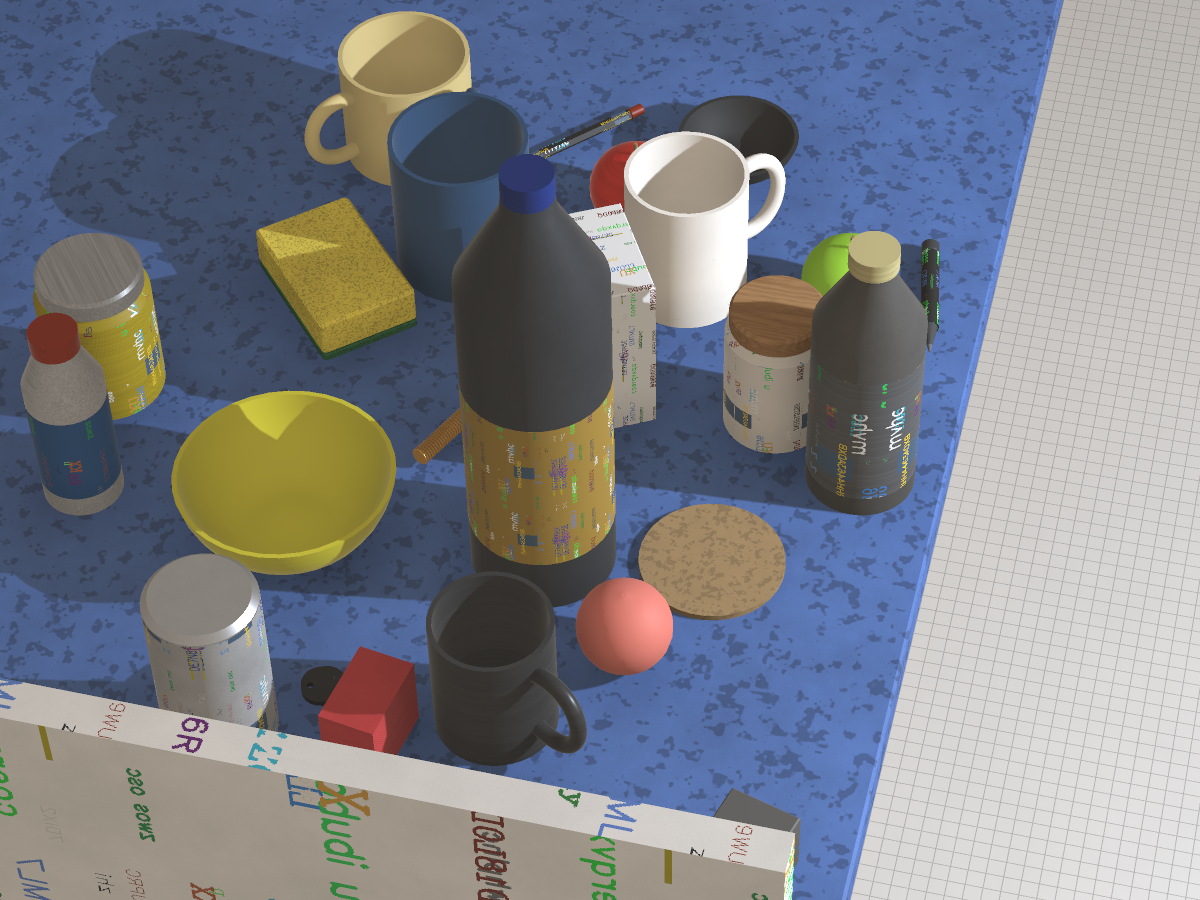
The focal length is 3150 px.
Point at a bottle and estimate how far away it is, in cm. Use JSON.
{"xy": [537, 390], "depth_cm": 173.8}
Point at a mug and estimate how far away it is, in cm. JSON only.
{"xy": [447, 154], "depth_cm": 207.0}
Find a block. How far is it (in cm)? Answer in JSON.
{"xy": [372, 704], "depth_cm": 176.9}
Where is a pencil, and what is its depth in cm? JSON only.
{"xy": [591, 131], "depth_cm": 215.2}
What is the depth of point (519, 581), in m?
1.78
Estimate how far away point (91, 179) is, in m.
2.14
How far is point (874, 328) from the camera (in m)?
1.82
